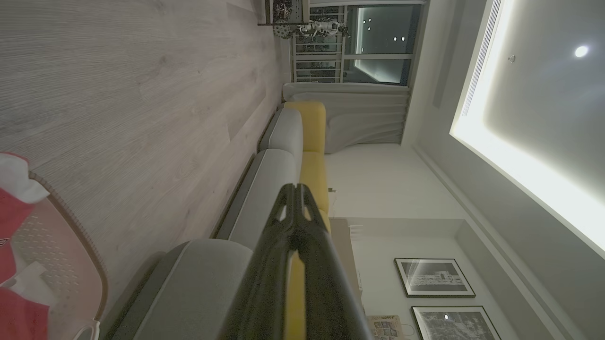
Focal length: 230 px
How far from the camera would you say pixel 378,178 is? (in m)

about 3.18 m

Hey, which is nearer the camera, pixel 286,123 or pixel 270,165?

pixel 270,165

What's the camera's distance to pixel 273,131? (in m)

about 2.17 m

